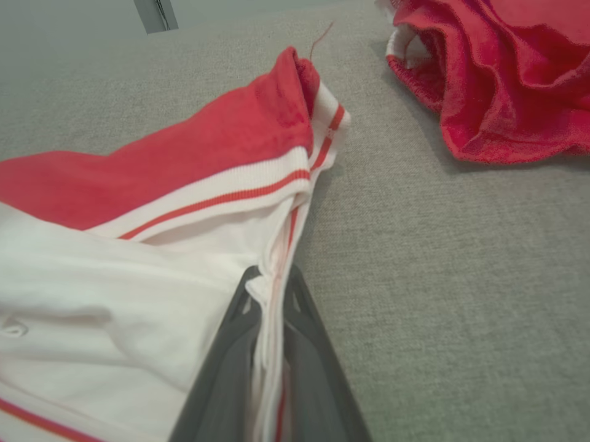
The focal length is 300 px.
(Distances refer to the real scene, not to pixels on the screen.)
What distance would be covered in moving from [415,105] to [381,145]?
3.9 centimetres

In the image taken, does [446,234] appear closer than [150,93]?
Yes

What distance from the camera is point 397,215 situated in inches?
5.04

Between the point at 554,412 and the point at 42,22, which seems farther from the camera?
the point at 42,22

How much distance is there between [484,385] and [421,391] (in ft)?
0.06

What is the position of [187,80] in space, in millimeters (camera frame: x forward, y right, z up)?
(213, -76, 99)

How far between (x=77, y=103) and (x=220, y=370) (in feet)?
0.76

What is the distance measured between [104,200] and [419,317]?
133 mm

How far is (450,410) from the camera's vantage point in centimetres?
8.7

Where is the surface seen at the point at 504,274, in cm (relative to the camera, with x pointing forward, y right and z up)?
(11.0, 7.2, -1.9)

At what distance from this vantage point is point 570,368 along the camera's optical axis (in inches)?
3.65

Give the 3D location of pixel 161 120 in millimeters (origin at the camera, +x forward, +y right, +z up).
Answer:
(182, -81, 62)

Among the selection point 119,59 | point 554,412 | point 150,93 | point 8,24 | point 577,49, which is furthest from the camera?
point 8,24

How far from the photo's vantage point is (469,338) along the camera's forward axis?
0.10 metres

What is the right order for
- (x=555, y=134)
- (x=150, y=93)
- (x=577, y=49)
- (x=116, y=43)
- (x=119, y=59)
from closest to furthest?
(x=577, y=49)
(x=555, y=134)
(x=150, y=93)
(x=119, y=59)
(x=116, y=43)

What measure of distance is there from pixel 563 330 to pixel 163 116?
0.21 metres

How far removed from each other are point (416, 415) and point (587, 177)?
122mm

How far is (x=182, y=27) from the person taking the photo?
1.941 feet

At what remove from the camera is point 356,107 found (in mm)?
175

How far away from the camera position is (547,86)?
122 mm

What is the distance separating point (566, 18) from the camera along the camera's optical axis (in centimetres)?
15.0

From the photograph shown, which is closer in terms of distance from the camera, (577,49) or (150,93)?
(577,49)

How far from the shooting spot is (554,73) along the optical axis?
0.13 m
